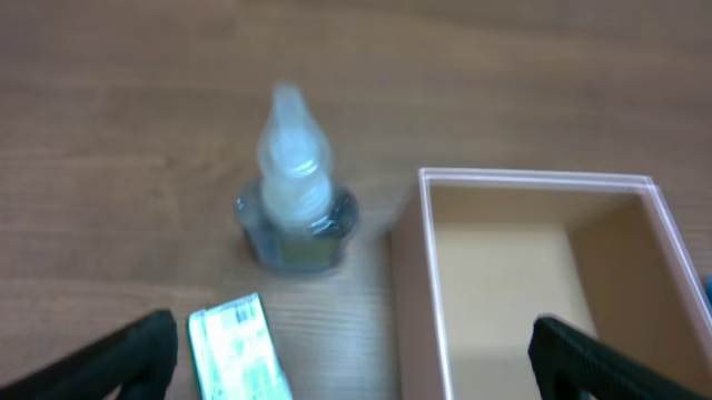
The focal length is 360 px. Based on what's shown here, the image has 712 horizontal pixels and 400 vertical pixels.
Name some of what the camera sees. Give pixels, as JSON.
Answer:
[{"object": "clear pump bottle", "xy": [296, 190]}]

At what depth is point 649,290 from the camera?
10.66 inches

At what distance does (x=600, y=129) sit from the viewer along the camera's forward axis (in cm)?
43.2

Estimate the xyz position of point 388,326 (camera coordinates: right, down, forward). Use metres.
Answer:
(0.026, 0.106, 0.305)

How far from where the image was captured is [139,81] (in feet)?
1.240

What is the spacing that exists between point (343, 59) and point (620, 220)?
1.069 feet

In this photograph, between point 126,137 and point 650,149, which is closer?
point 126,137

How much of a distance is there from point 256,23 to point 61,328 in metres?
0.366

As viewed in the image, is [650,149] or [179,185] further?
[650,149]

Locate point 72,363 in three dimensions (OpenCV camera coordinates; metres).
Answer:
(-0.051, 0.029, 0.064)

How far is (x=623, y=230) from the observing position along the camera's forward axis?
0.966ft

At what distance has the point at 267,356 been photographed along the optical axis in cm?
25.8

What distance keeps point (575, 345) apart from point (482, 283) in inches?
10.44

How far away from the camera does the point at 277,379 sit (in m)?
0.253

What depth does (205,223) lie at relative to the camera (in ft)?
1.057

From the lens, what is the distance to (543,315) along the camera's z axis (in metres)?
0.326

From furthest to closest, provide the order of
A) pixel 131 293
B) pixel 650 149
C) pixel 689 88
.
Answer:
pixel 689 88 > pixel 650 149 > pixel 131 293

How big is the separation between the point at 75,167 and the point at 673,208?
615mm
